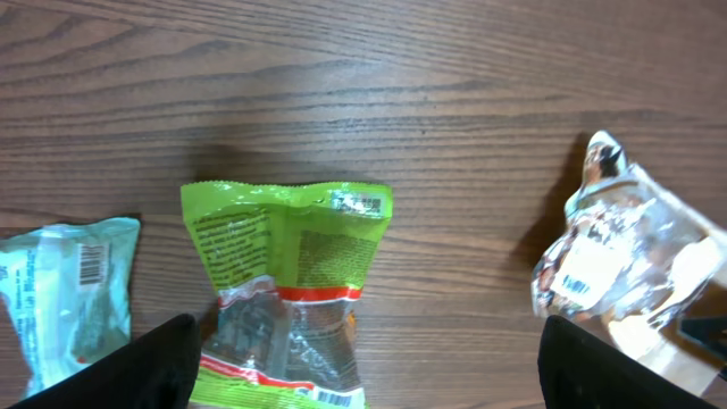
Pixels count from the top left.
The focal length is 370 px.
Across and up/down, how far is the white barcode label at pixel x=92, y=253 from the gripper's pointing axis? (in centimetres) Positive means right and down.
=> (-16.9, 5.5)
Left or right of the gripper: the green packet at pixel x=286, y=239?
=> left
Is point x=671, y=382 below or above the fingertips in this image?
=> below
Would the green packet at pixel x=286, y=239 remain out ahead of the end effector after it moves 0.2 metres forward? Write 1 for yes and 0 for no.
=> 0
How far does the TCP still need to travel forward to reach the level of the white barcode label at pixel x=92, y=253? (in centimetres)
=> 12.0
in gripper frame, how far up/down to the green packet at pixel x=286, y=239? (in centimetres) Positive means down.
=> 5.4
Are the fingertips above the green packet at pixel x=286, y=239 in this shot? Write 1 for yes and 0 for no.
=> 0
